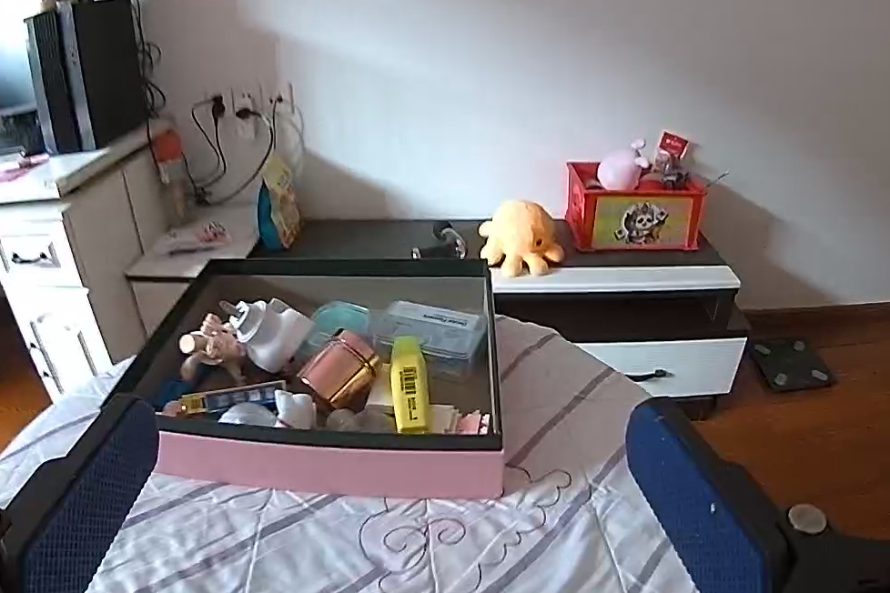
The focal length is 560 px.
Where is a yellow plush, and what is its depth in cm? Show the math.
Position in the image: (520, 236)
Endpoints: (517, 200), (524, 275)
Apparent size = √((524 - 517)² + (275 - 200)²) = 75 px
Real size ≈ 17.1 cm
Distance from the camera = focal length · real size / apparent size = 560 · 17.1 / 75 = 127.7 cm
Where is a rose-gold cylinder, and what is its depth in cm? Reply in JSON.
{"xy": [340, 369], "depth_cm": 40.3}
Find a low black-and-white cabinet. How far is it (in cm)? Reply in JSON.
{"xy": [618, 276], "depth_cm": 118.9}
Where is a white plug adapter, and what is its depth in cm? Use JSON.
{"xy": [268, 331], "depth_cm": 42.8}
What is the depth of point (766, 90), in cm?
126.8
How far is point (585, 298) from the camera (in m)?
1.18
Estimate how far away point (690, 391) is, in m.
1.24
